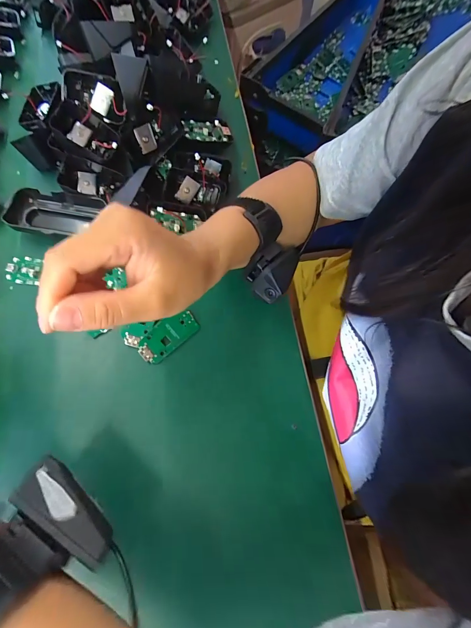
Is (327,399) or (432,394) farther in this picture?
(327,399)

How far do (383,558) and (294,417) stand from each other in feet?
0.459

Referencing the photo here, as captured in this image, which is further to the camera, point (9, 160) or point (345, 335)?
point (9, 160)

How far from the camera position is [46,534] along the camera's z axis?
0.170 metres

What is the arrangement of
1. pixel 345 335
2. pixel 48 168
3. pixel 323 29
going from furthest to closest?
pixel 323 29, pixel 48 168, pixel 345 335

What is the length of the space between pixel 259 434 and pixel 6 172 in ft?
1.522

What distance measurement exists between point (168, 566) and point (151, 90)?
0.481m

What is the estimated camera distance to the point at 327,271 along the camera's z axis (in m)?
0.453

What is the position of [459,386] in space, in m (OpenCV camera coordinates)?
(0.120, 0.038, 0.188)

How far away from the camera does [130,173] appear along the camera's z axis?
31.4 cm

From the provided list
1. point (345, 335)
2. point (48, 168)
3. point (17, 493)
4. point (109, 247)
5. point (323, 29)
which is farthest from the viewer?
point (323, 29)

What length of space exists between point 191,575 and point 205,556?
1.8 centimetres

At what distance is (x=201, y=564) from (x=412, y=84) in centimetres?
42.4

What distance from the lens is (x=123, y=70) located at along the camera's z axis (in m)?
0.271

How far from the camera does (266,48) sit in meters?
1.454

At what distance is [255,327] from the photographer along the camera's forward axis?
14.74 inches

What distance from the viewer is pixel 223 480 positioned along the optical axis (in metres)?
0.322

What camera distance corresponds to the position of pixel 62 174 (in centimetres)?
28.8

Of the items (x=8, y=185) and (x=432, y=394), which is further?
(x=8, y=185)

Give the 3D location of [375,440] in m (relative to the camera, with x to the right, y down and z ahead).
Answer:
(0.103, 0.095, 0.255)

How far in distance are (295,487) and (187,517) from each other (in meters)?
0.111

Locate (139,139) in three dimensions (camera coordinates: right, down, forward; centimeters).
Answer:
(-11.1, -19.8, 30.3)

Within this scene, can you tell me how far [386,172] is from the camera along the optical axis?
256mm
